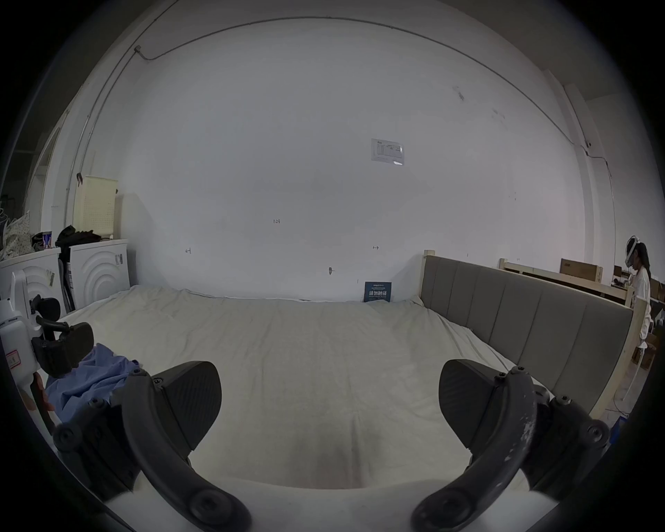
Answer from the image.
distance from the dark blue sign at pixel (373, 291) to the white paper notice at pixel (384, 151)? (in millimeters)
924
